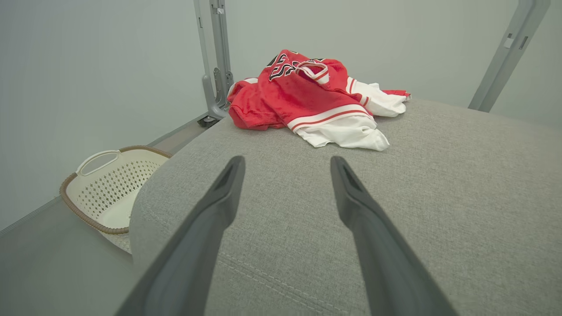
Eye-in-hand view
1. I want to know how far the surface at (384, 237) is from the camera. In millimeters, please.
65
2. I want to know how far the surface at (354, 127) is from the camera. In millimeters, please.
290
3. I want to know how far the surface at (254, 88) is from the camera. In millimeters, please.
356
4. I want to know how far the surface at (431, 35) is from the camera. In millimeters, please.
638
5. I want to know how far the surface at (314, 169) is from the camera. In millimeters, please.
266
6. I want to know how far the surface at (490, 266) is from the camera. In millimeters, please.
177
